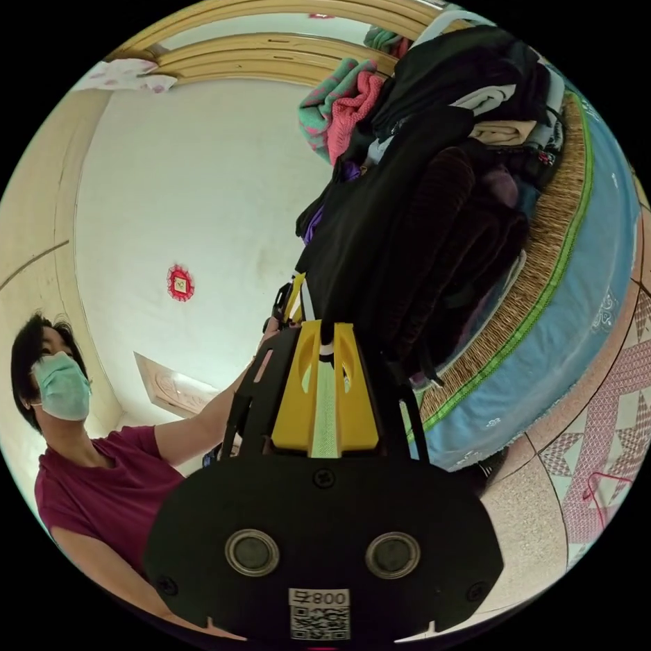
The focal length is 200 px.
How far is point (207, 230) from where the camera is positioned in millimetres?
1009

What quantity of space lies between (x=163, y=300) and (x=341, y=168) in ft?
5.390

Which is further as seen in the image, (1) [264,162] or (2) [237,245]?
(2) [237,245]

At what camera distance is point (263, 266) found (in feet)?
3.865

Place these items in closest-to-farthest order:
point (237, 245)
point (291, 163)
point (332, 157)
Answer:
point (332, 157) → point (291, 163) → point (237, 245)

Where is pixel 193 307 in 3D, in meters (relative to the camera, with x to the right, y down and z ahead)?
(-1.065, -0.152, 1.363)

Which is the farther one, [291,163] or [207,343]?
[207,343]

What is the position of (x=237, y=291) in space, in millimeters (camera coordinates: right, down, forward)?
(-622, -240, 1292)

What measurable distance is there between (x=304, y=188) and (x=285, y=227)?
0.248 m

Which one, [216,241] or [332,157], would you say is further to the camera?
[216,241]

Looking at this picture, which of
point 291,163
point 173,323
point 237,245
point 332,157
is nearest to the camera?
point 332,157

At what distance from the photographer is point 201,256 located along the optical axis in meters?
1.111

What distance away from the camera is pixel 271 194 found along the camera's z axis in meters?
0.912

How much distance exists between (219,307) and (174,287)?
412 mm

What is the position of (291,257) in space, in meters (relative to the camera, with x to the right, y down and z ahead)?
(-0.211, -0.413, 1.143)

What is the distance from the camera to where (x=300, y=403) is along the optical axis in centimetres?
7.2

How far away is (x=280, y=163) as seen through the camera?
0.810 metres

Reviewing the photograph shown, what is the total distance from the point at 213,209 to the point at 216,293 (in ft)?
1.967

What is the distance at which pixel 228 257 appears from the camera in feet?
3.701

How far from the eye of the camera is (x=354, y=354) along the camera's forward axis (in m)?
0.093

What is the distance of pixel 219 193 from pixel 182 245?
44.5 cm

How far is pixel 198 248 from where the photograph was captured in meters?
1.077

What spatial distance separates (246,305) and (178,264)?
0.599 m
